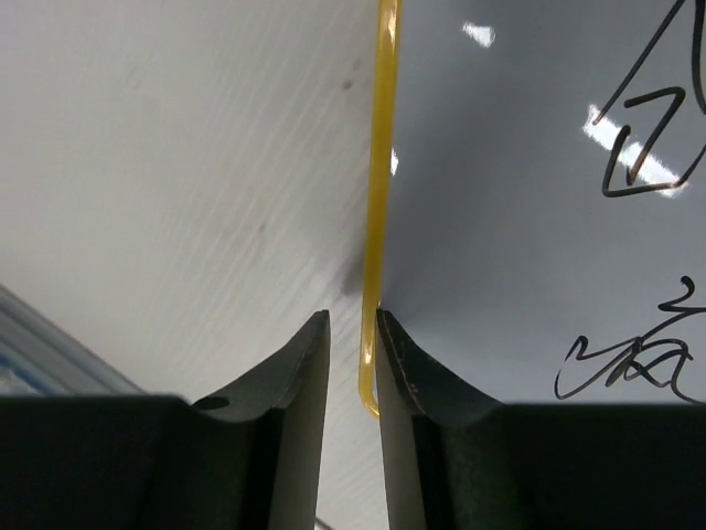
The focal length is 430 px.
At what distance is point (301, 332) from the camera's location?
4.78 inches

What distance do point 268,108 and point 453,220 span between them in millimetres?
66

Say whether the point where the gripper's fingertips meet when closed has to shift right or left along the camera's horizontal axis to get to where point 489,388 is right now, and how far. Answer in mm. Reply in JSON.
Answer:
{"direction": "right", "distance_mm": 50}

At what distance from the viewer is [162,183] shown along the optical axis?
16.1 centimetres

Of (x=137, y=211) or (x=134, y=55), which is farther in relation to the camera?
(x=137, y=211)

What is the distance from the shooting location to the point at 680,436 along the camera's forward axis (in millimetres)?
33

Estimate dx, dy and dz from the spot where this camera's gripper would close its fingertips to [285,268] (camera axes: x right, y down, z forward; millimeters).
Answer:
(-24, -18, 11)

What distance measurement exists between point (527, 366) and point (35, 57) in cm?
20.5

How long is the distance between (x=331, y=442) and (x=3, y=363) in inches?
8.16

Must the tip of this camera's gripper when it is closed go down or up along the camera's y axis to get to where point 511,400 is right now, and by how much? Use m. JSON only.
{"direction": "down", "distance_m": 0.029}

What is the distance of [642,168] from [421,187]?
0.056 metres

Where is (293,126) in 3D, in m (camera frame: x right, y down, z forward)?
(-0.018, -0.044, 0.132)

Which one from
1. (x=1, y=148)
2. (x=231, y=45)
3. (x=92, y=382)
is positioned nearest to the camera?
(x=231, y=45)

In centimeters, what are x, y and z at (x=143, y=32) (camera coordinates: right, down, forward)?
(-6.6, -7.5, 13.4)

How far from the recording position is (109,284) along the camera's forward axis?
0.203 meters

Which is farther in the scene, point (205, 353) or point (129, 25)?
point (205, 353)

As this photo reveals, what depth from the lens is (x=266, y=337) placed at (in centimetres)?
18.2

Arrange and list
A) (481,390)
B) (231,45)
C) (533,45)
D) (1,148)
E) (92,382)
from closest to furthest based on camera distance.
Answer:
(533,45), (231,45), (481,390), (1,148), (92,382)

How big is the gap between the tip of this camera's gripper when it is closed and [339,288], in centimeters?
1.4

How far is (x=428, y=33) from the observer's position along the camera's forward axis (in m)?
0.108

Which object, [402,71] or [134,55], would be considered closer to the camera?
[402,71]

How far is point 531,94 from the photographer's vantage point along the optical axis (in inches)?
4.20

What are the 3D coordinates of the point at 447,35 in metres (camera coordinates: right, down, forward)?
(0.023, -0.059, 0.107)

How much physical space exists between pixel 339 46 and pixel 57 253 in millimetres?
173

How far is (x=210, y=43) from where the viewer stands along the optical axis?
0.422ft

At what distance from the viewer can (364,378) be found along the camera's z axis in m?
0.173

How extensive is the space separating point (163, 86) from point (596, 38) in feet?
0.415
